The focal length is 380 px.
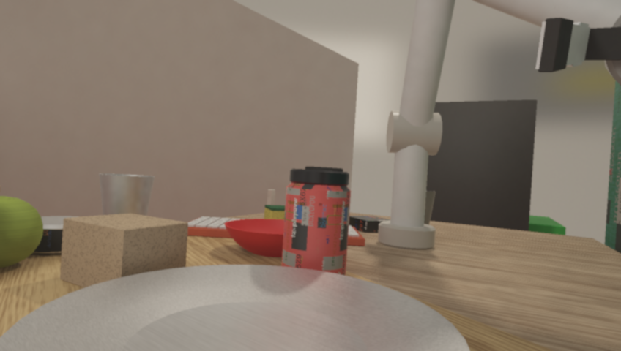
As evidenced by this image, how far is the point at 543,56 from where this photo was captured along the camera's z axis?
7.46 inches

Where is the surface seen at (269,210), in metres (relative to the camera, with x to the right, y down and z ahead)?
(-0.088, 0.075, 0.825)

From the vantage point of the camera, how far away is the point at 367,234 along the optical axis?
74.2 cm

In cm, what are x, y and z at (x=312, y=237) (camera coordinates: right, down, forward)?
(0.2, 6.1, 37.7)

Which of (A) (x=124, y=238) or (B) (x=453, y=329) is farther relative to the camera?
(A) (x=124, y=238)

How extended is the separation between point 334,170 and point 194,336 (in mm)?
539

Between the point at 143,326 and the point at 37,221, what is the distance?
0.709 feet

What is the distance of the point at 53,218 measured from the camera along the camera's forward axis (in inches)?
18.73

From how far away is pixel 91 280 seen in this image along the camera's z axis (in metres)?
0.323

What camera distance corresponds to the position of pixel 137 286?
0.953 ft

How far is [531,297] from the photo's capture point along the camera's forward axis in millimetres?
383

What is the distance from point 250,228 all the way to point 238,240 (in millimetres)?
85

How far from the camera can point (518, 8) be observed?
439mm

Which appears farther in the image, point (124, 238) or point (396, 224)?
point (396, 224)

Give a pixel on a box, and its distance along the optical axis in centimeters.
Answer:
(120, 247), 30.7 centimeters

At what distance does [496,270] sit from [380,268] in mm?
161

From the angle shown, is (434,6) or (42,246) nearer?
(42,246)

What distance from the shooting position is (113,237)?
1.022ft

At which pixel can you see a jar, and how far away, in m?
(316, 221), 0.377 m
